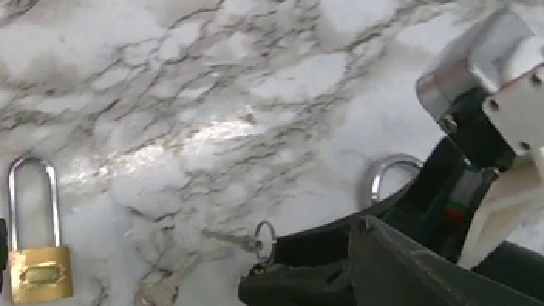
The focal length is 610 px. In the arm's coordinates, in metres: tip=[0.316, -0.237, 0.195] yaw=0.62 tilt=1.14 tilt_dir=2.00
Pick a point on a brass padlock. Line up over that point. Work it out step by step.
Brass padlock: pixel (37, 271)
Going straight down, the gripper lands at: (64, 266)
Gap right in the image ≈ -0.013 m
Gap up in the image ≈ -0.003 m
Image right, in the arm's axes = (cos(yaw), sin(yaw)) = (cos(0.62), sin(0.62)) = (0.814, 0.581)
Image up, in the arm's axes = (-sin(yaw), cos(yaw)) = (-0.581, 0.814)
Move = gap right * image right + gap up * image up = -0.013 * (0.814, 0.581) + (-0.003) * (-0.581, 0.814) = (-0.009, -0.010) m
New position = tip + move = (0.316, -0.237) + (-0.009, -0.010) = (0.307, -0.247) m
Distance to move = sqrt((-0.009)^2 + (-0.010)^2) = 0.013 m
Lined up to begin with (within 0.02 m)? 0.013 < 0.02, so yes
